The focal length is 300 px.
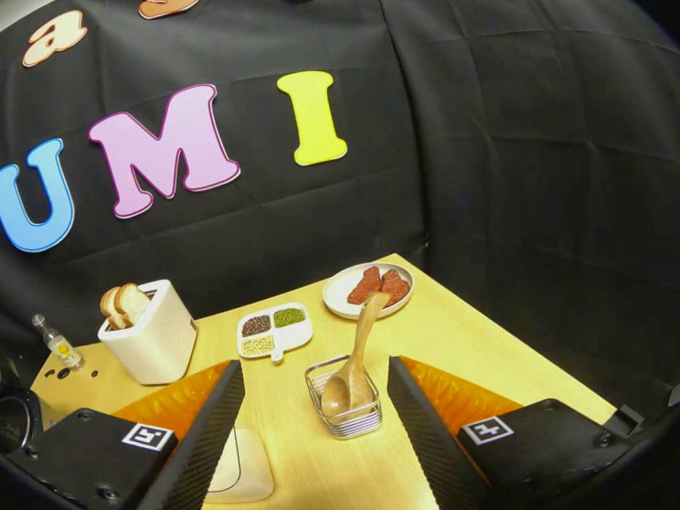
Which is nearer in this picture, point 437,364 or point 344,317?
point 437,364

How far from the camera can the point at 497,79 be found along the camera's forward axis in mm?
622

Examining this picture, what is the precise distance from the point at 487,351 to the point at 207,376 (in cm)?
45.3

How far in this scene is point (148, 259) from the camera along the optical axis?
66.6 centimetres

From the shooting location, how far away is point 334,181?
86.9 centimetres

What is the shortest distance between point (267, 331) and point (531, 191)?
2.706ft

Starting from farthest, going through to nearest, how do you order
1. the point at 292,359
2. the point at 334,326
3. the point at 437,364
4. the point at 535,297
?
the point at 535,297
the point at 334,326
the point at 292,359
the point at 437,364

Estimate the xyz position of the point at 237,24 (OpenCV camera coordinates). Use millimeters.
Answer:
(-277, -752, 548)

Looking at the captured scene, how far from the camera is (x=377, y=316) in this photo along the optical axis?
1.160 feet

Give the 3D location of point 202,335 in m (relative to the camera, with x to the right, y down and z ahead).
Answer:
(-0.323, 0.227, 0.624)

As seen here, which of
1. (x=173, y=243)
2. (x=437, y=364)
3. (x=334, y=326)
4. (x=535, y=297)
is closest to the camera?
(x=437, y=364)

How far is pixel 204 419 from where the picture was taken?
8.4cm

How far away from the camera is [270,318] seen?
632 mm

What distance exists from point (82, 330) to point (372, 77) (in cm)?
132.4

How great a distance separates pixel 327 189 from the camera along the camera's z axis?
867 millimetres

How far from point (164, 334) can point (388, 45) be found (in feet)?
4.045

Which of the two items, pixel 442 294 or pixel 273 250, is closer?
pixel 442 294

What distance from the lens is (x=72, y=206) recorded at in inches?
19.74

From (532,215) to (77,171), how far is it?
49.85 inches

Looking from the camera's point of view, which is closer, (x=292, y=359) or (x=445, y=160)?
(x=292, y=359)

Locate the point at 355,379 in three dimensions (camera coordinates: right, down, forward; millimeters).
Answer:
(23, 176, 336)

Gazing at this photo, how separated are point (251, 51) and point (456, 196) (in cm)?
82.7

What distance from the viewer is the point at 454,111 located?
2.587 ft
